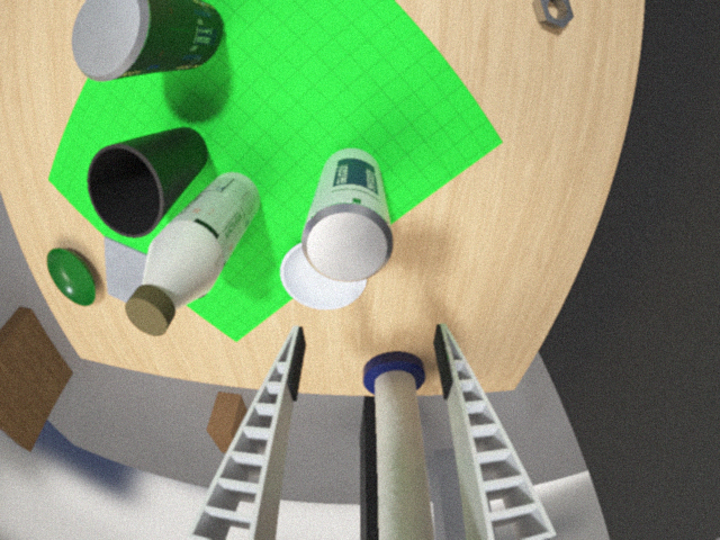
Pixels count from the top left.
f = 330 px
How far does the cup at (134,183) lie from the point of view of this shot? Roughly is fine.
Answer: 23 centimeters
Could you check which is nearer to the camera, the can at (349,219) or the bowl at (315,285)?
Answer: The can
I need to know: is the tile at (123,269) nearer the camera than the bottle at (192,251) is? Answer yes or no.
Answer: No
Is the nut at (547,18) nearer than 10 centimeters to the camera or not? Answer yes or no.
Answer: No
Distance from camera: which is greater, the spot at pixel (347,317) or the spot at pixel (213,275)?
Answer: The spot at pixel (347,317)
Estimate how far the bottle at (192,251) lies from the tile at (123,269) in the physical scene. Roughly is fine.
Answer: 26 centimeters
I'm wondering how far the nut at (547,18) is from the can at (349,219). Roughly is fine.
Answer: 25 centimeters
